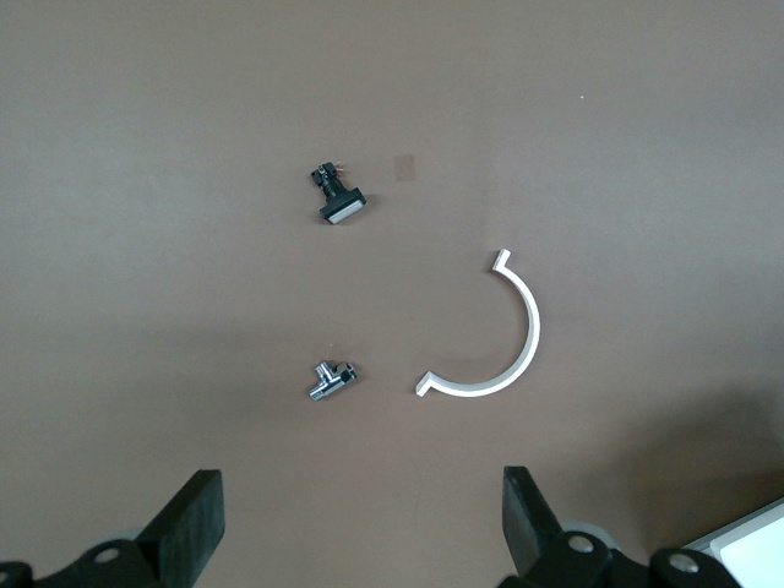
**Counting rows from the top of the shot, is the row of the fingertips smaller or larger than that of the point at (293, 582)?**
smaller

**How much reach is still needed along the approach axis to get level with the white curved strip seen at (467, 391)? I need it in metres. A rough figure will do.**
0.39

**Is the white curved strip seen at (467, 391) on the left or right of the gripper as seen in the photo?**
right

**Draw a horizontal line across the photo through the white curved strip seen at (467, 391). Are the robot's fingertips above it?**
no

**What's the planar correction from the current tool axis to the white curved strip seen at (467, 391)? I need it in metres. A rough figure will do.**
right 0.09 / down 0.08

